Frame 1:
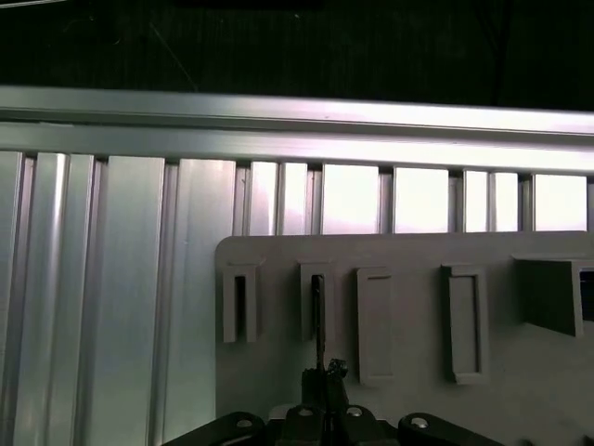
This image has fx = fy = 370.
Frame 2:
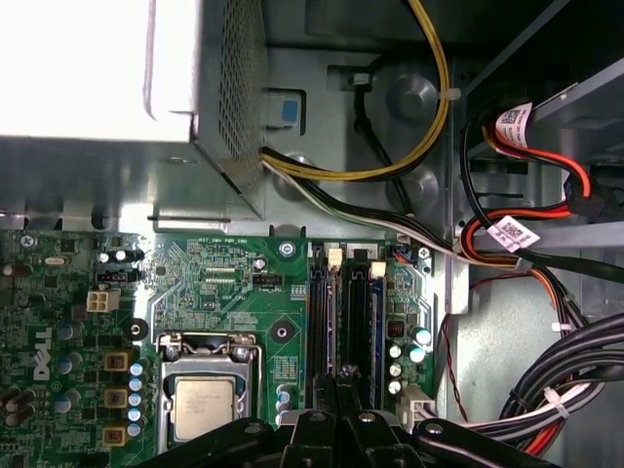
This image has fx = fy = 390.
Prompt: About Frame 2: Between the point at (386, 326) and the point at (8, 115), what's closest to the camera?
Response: Going with the point at (8, 115).

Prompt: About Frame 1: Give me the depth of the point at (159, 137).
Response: It's about 201 mm away.

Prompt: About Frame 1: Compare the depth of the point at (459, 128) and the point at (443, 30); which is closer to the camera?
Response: That would be the point at (459, 128).

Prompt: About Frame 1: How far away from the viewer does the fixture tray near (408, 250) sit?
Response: Somewhere near 195 mm.

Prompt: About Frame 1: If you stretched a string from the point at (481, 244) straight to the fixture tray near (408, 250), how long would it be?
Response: Straight line: 40 mm.

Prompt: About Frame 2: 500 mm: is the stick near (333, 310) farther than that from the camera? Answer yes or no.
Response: no

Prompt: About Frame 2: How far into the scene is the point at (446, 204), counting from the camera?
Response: The point at (446, 204) sits about 218 mm away.

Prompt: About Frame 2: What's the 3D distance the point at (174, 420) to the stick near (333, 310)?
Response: Somewhere around 97 mm.

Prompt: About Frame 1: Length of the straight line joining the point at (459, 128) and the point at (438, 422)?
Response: Somewhere around 158 mm.

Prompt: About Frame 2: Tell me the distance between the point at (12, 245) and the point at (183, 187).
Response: Somewhere around 149 mm.

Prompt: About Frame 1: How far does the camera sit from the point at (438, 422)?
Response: I'd estimate 105 mm.

